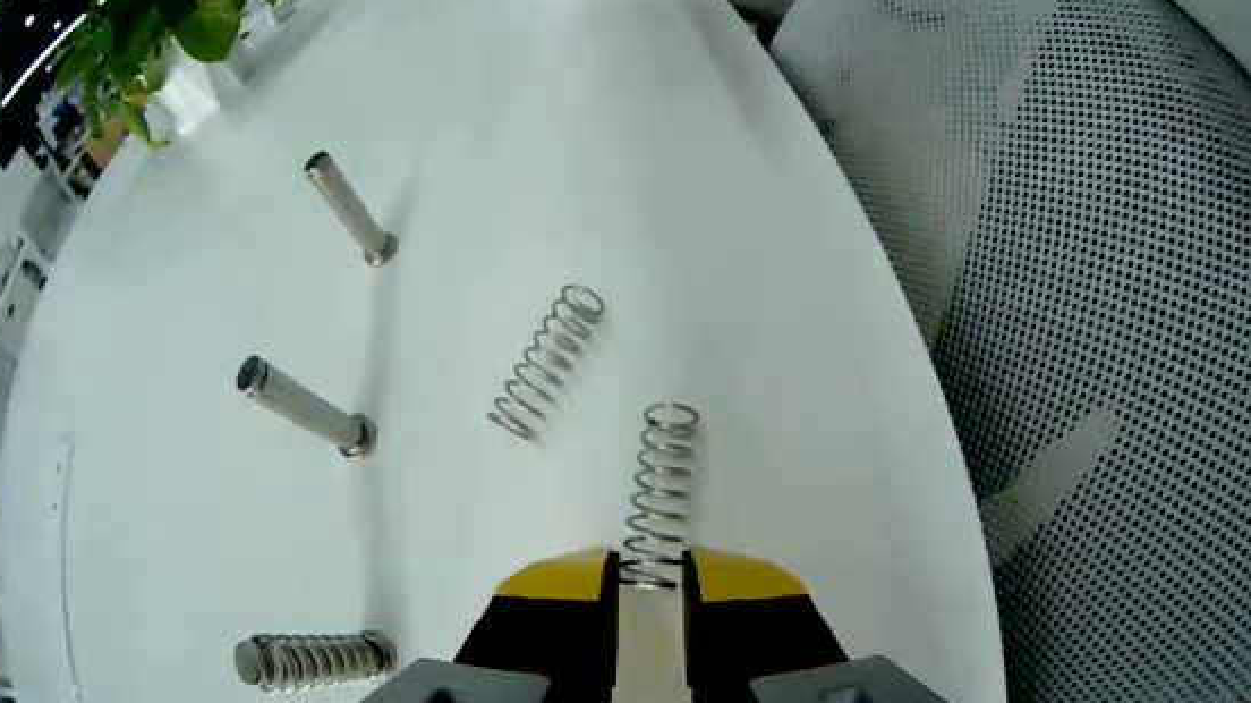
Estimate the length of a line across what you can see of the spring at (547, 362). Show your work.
Physical span ≈ 5.6 cm
Edges: (509, 429), (588, 291)
Span in the image = √((588 - 509)² + (429 - 291)²) = 159 px
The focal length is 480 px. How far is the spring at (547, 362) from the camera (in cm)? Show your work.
Distance = focal length · physical span / span in the image = 480 · 5.6 / 159 = 16.9 cm
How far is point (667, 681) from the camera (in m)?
0.111
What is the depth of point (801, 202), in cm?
18.5
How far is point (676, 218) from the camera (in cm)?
18.4
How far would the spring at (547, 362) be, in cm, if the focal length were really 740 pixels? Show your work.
Distance = focal length · physical span / span in the image = 740 · 5.6 / 159 = 26.1 cm
